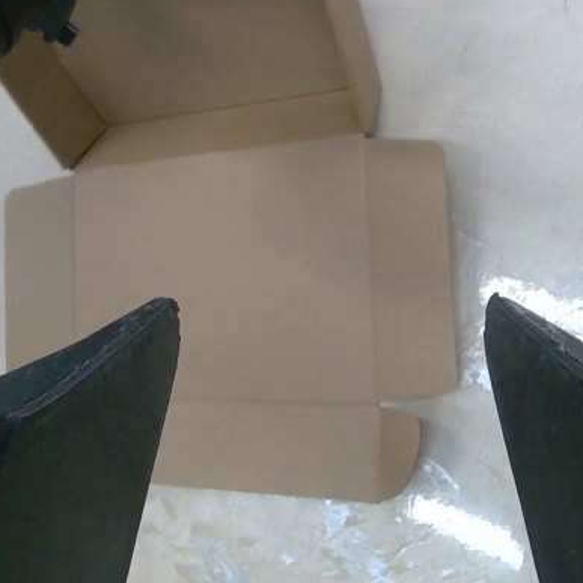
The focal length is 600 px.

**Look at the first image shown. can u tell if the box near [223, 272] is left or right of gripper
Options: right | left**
left

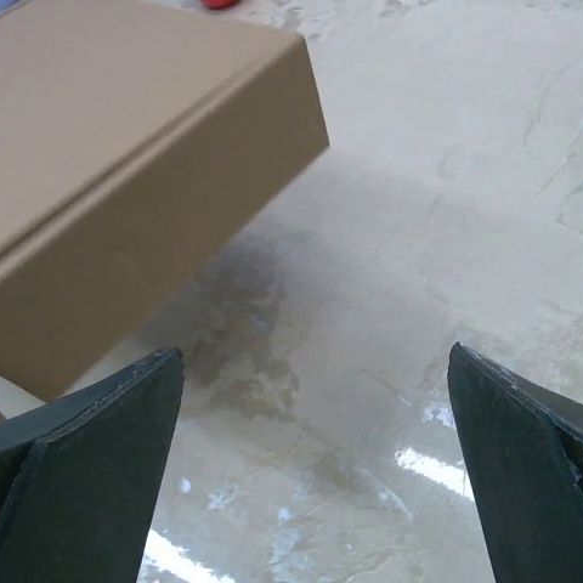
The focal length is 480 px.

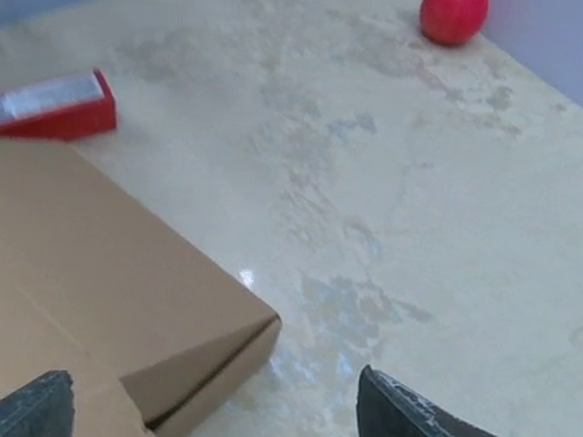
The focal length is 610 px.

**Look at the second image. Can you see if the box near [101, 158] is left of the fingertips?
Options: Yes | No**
Yes

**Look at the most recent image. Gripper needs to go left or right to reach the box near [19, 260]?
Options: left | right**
left

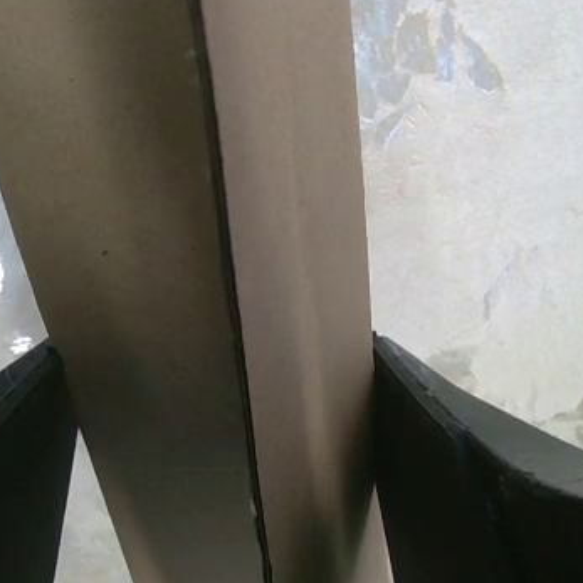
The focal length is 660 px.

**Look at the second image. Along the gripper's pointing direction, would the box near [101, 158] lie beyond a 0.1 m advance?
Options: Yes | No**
No

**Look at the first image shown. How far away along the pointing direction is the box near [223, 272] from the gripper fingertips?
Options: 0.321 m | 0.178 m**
0.178 m

